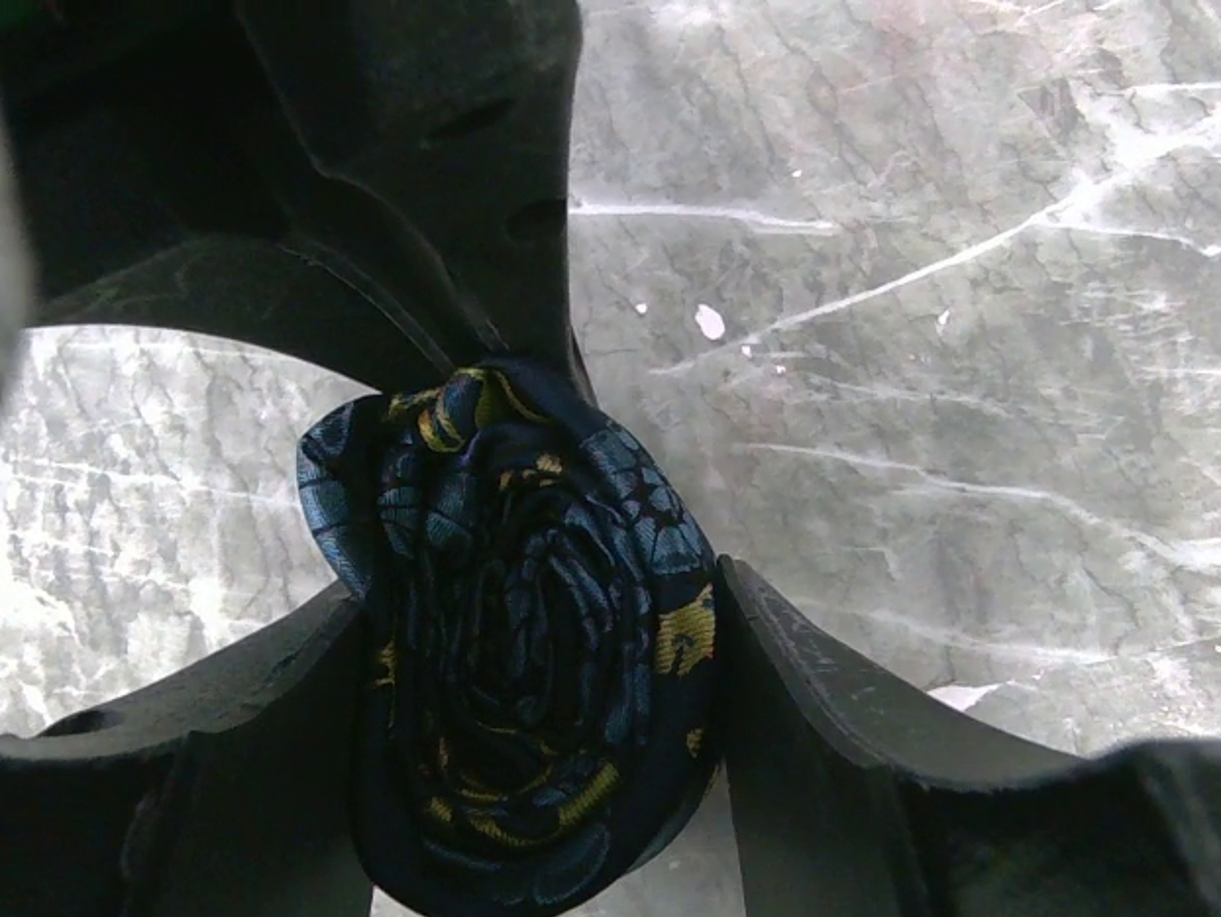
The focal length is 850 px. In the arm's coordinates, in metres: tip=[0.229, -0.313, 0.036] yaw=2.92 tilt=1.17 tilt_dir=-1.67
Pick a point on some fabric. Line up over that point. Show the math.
Fabric: pixel (505, 531)
Going straight down, the gripper lands at: (569, 575)
Error right in the image ≈ -0.002 m
Error up in the image ≈ 0.003 m
Image right, in the arm's axes = (cos(yaw), sin(yaw)) = (cos(2.92), sin(2.92)) = (-0.976, 0.220)
Image up, in the arm's axes = (-sin(yaw), cos(yaw)) = (-0.220, -0.976)
Move = error right × image right + error up × image up = -0.002 × (-0.976, 0.220) + 0.003 × (-0.220, -0.976) = (0.001, -0.003) m
New position = tip + move = (0.229, -0.313) + (0.001, -0.003) = (0.230, -0.316) m
Length of the move = √(0.001² + (-0.003)²) = 0.003 m
Lined up before the move (within 0.02 m)? 0.003 < 0.02, so yes
